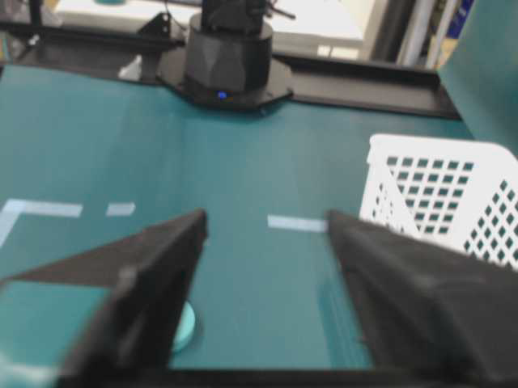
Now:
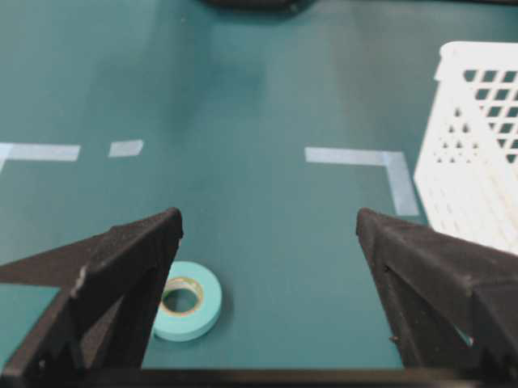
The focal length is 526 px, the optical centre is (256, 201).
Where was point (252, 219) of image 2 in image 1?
[222, 267]
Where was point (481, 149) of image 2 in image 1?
[395, 208]
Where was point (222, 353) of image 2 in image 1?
[194, 366]
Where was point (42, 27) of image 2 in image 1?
[54, 113]
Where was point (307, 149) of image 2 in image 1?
[269, 216]
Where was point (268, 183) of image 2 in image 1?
[236, 240]
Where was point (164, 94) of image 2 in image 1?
[154, 170]
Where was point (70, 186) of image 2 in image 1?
[73, 235]
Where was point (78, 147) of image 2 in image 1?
[80, 205]
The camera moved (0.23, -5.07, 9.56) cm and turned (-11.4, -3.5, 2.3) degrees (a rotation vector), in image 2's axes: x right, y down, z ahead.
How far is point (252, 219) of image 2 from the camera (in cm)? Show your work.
Same point in image 1: (222, 267)
Lens distortion: small
Corrected for the turn = (222, 267) rotated by (11.4, 3.5, -2.3) degrees = (255, 163)
Parallax in y = 163 - 219 = -56 px
Pixels from centre = 163 - 201 = -38 px
Depth = (focal length * move down - pixels from centre * move ahead) / parallax = (526 * (-5.07) - (-38) * 9.56) / (-56) = (-2666.82 - (-363.28)) / (-56) = -2303.54 / (-56) = 41.1 cm
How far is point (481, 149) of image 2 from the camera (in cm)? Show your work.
Same point in image 1: (395, 208)
Lens distortion: small
Corrected for the turn = (395, 208) rotated by (11.4, 3.5, -2.3) degrees = (431, 95)
Parallax in y = 95 - 149 = -54 px
Pixels from centre = 95 - 201 = -106 px
Depth = (focal length * move down - pixels from centre * move ahead) / parallax = (526 * (-5.07) - (-106) * 9.56) / (-54) = (-2666.82 - (-1013.36)) / (-54) = -1653.46 / (-54) = 30.6 cm
